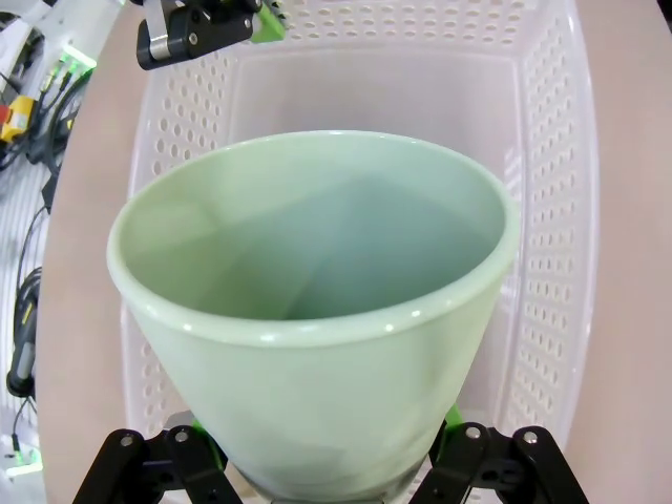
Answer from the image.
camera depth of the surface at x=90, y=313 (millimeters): 278
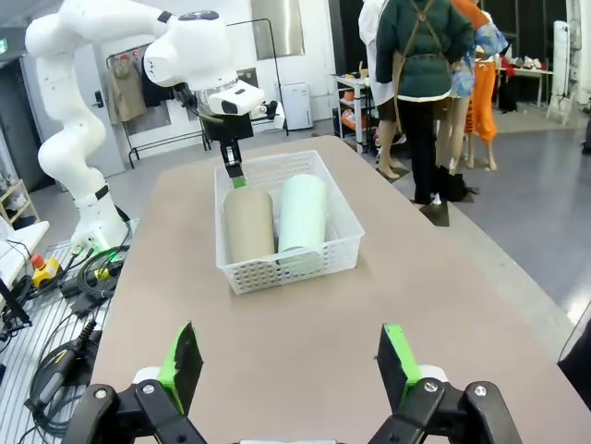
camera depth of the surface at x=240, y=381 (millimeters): 370
